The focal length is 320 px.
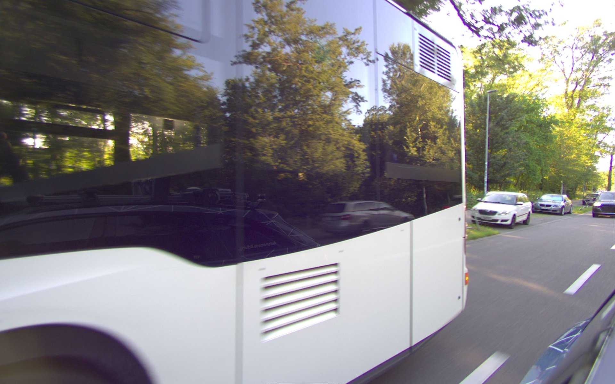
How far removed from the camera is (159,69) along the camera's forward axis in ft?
4.06

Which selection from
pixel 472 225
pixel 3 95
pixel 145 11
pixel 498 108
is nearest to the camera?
pixel 145 11

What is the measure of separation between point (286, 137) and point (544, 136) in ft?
146

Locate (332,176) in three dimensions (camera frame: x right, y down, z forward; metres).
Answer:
(0.16, -0.07, 1.80)

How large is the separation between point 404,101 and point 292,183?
1080 millimetres

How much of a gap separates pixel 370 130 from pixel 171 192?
1.38 metres

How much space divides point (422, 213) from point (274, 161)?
1690 cm

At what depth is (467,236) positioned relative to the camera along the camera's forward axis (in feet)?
33.2

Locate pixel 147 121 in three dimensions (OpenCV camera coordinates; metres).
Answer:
(-0.68, -0.28, 1.38)

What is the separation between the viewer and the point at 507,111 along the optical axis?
82.4ft

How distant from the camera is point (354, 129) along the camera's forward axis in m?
1.92

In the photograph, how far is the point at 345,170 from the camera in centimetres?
207

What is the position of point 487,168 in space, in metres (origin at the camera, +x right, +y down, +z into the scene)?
(13.97, -1.46, 24.10)

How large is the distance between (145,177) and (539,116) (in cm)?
4289

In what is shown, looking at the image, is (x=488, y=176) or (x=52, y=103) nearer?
(x=52, y=103)

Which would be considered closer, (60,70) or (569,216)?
(60,70)

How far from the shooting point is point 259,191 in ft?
4.81

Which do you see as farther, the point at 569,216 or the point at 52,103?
the point at 569,216

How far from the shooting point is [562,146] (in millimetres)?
42435

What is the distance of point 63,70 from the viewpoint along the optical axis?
255 cm

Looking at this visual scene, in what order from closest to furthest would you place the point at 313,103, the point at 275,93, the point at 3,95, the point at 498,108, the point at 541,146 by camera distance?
the point at 275,93 < the point at 313,103 < the point at 3,95 < the point at 498,108 < the point at 541,146

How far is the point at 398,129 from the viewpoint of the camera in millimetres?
2277

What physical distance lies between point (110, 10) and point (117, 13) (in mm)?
22
